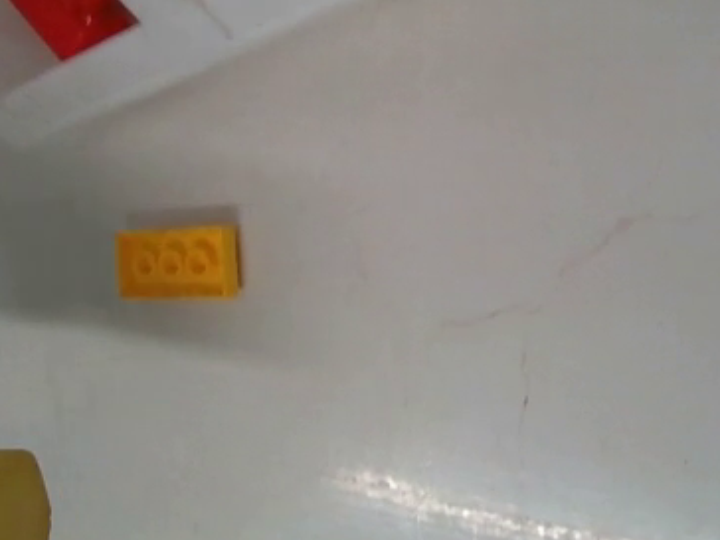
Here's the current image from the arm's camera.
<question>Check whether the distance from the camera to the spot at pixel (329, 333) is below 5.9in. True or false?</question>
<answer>False</answer>
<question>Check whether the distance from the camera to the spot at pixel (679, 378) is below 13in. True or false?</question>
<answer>True</answer>
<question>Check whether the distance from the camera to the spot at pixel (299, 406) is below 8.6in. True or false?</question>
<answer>False</answer>
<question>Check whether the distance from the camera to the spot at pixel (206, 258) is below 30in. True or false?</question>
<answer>True</answer>
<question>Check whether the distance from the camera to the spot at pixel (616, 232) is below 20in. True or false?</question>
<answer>True</answer>
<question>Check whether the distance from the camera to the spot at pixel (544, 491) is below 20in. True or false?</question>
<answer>True</answer>
